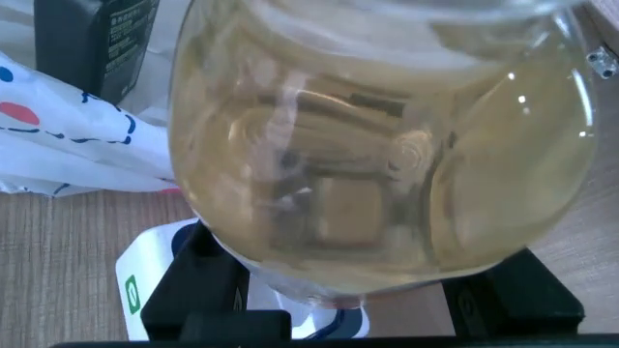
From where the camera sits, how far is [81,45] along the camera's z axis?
0.167m

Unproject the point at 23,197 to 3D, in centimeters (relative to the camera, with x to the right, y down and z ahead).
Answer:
(-15.4, 1.4, 17.0)

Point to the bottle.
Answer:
(388, 145)

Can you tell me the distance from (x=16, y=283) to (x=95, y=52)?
0.404 feet

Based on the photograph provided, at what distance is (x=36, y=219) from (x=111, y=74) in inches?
3.72

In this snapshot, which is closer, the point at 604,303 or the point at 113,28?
the point at 113,28

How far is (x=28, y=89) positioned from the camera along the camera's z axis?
0.125 metres

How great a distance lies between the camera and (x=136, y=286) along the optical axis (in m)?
0.149

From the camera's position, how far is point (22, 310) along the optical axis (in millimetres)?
147

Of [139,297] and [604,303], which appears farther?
[604,303]

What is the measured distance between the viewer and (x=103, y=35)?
166 millimetres

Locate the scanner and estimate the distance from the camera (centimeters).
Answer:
(145, 261), 14.5 centimeters

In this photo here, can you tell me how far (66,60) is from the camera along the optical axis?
6.87 inches

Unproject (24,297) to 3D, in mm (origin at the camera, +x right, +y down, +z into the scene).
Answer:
(-135, 60, 150)

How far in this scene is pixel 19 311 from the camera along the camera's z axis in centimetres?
14.7

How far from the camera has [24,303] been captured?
0.149 meters

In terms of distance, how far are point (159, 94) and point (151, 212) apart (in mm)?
101

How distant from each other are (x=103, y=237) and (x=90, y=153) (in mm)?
61

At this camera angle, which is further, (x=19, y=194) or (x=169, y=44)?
(x=169, y=44)
